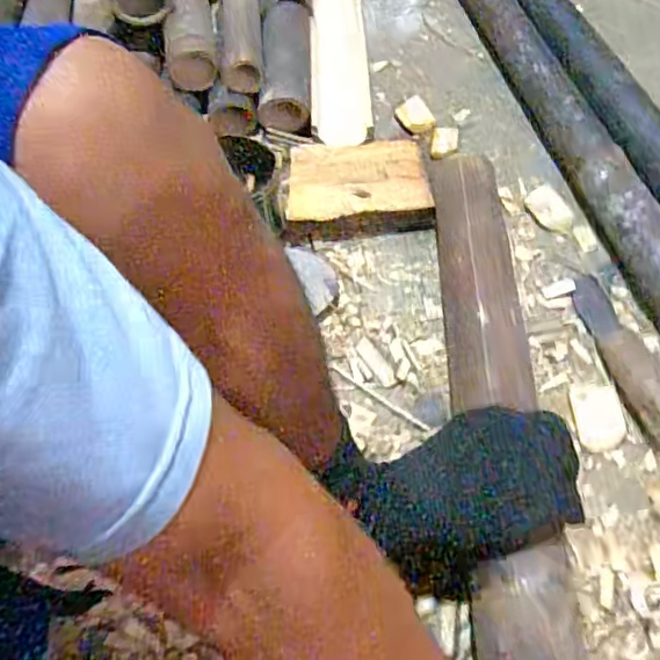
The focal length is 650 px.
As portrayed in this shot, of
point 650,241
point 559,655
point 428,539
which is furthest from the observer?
point 650,241

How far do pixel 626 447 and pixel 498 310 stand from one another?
16.9cm

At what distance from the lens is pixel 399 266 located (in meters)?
0.728

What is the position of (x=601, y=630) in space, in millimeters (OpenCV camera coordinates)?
(215, 224, 562)

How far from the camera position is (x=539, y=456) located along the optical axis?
0.527 meters

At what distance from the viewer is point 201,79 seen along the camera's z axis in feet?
2.559

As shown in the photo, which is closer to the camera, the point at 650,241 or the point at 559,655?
the point at 559,655

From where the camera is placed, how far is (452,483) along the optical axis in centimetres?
54.3

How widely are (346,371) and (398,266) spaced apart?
13.4cm

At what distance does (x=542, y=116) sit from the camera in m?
0.759

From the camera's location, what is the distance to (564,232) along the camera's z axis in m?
0.724

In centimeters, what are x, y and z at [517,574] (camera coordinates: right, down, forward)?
(13.6, 16.6, 50.7)

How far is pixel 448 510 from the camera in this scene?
1.771 ft

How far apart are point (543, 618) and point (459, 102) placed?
0.600 metres

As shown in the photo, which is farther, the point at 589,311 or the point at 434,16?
the point at 434,16

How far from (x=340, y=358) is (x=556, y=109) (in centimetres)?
40.3

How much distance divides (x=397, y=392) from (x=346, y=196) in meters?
0.223

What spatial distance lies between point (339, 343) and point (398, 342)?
0.061 m

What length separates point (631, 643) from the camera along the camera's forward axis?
0.557m

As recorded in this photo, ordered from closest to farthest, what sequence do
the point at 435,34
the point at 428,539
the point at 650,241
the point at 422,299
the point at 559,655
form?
the point at 559,655 < the point at 428,539 < the point at 650,241 < the point at 422,299 < the point at 435,34

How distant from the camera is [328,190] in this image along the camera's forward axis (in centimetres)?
73.5

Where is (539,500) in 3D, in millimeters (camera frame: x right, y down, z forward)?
(160, 121, 523)

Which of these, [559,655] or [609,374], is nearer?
[559,655]
